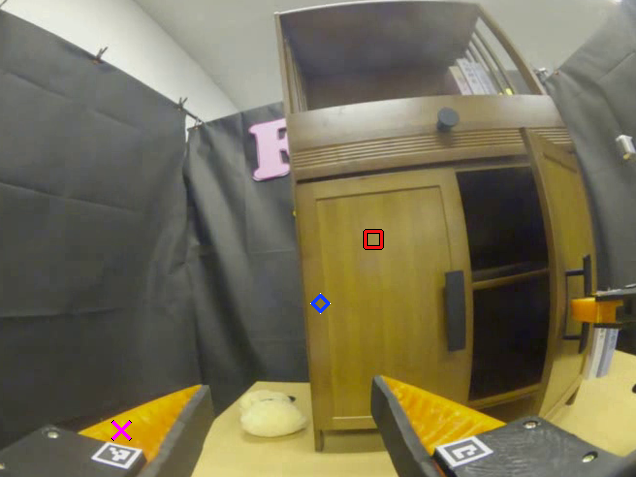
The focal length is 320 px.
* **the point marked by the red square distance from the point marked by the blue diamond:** 13.2cm
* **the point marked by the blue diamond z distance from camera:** 45.1cm
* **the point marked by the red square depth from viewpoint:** 45.3cm
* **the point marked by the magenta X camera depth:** 8.2cm
